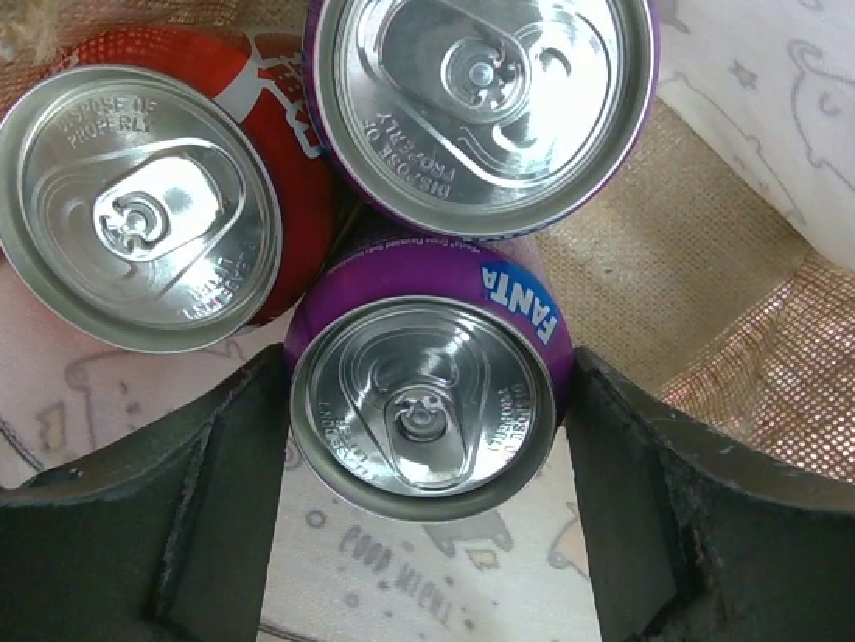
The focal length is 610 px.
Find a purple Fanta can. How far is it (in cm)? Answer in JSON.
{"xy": [428, 347], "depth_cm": 11.6}
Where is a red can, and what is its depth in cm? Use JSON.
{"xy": [249, 70], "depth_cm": 11.0}
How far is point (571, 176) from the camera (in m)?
0.106
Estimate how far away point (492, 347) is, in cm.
11.6
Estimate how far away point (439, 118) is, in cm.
9.9
